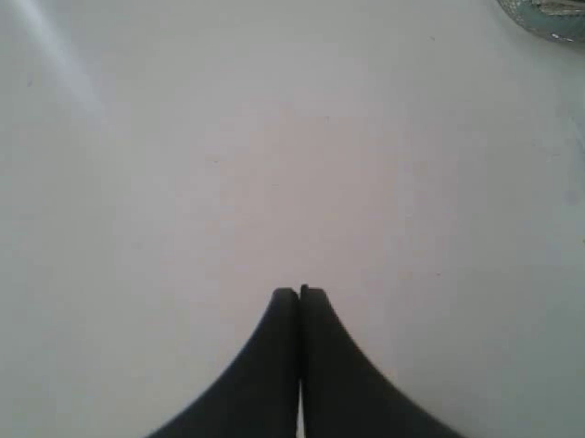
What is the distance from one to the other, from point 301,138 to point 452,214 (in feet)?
0.374

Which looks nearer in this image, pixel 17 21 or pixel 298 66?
pixel 298 66

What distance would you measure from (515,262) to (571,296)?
29 millimetres

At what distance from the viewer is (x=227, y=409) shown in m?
0.068

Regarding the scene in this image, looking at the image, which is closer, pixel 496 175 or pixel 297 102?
pixel 496 175

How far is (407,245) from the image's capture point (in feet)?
0.825

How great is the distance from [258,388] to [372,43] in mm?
352

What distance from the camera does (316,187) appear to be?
285 millimetres

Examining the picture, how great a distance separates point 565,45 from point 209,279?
302mm

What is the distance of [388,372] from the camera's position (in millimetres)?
214

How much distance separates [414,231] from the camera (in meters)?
0.256

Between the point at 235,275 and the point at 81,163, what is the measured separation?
16.0 cm

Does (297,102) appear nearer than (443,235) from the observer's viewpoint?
No

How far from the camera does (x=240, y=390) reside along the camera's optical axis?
7.3 centimetres

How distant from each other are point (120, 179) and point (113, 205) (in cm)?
2.3

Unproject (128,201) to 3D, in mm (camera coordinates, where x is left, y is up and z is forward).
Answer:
(108, 12, 302)

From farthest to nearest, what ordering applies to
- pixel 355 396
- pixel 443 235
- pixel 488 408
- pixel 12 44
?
pixel 12 44, pixel 443 235, pixel 488 408, pixel 355 396

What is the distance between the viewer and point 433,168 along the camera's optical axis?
0.923 ft

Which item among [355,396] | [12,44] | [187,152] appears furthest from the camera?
[12,44]

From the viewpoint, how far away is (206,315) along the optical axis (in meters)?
0.244

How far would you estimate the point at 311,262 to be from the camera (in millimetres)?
254

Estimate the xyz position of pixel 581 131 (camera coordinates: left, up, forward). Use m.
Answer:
(-0.178, 0.054, 0.282)

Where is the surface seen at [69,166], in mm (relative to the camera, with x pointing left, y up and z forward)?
(161, 38, 331)
